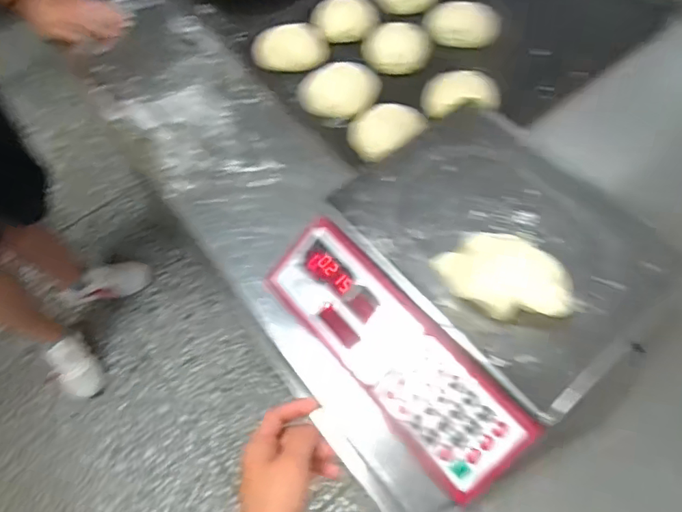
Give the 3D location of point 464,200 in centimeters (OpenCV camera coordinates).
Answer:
(12.6, -5.6, 52.6)

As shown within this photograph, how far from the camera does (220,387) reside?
133.2 cm

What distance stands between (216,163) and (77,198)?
53.65 inches

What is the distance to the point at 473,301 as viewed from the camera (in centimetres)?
45.4

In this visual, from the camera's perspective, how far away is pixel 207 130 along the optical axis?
2.425 feet

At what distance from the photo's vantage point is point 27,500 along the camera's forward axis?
123.7cm

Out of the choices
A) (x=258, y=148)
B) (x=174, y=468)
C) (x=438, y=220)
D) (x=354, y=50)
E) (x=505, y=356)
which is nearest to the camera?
(x=505, y=356)

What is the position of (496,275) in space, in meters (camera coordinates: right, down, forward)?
(0.133, 0.017, 0.443)

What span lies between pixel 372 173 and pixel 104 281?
118.5 centimetres

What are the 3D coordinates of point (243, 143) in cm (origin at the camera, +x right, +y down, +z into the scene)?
(-13.4, -15.6, 71.6)

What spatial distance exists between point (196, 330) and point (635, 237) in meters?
1.176

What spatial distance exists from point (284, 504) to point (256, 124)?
52.5 centimetres

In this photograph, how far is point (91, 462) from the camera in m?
1.276

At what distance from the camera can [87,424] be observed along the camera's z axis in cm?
132.2

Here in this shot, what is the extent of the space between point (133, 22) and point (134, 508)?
1.046 metres

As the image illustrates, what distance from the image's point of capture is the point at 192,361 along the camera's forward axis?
1381 mm

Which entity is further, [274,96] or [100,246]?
[100,246]

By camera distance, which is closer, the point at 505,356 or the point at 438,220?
the point at 505,356

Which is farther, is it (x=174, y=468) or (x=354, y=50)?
(x=174, y=468)

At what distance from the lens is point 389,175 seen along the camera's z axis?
0.549m

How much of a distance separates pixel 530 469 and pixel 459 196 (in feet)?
0.900

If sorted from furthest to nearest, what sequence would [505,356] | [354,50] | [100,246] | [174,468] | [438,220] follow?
1. [100,246]
2. [174,468]
3. [354,50]
4. [438,220]
5. [505,356]

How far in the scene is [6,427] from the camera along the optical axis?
4.364 ft
